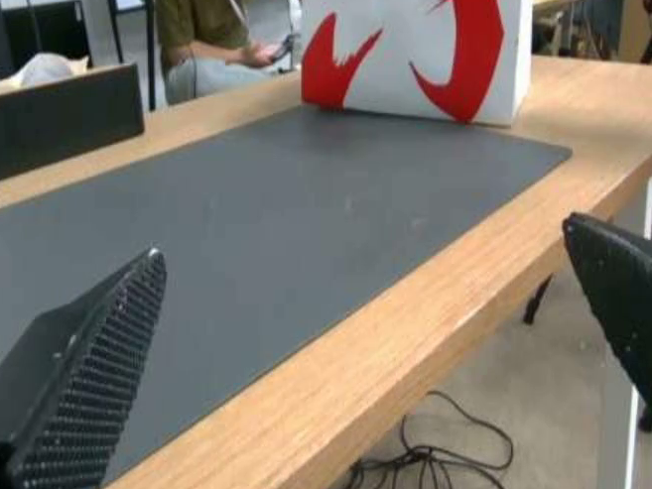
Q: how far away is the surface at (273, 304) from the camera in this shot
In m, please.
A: 0.320 meters.
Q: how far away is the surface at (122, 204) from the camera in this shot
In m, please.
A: 0.481 meters.
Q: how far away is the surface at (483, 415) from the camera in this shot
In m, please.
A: 1.470 meters.
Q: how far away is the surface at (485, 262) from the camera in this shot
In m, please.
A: 0.331 meters.
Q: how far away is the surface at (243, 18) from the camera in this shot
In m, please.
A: 1.860 meters.
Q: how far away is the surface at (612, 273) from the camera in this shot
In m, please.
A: 0.102 meters.
